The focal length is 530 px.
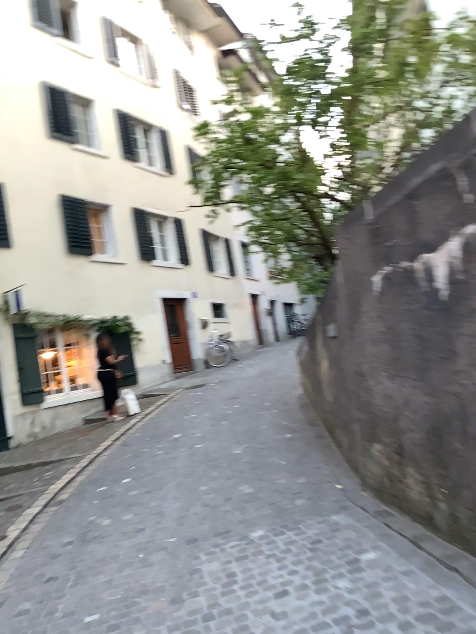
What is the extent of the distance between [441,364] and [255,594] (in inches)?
65.0

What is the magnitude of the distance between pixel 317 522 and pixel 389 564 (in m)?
0.84

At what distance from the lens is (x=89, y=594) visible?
10.8 ft

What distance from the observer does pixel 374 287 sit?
12.7 ft

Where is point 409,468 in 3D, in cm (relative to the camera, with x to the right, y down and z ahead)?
(111, 102, 342)

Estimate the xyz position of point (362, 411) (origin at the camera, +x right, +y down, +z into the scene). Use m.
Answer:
(1.00, 0.81, 4.21)

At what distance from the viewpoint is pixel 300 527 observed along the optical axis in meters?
3.69

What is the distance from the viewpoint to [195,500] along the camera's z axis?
15.6 feet

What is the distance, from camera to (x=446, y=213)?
289cm

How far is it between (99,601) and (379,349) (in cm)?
245

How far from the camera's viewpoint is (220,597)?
2.94 meters

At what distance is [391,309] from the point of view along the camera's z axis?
3598 millimetres

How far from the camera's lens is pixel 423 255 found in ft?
10.3

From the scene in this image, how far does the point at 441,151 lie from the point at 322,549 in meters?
2.47

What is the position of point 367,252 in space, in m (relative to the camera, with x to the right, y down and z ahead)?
(0.97, -0.43, 3.94)

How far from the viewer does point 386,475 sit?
373 cm
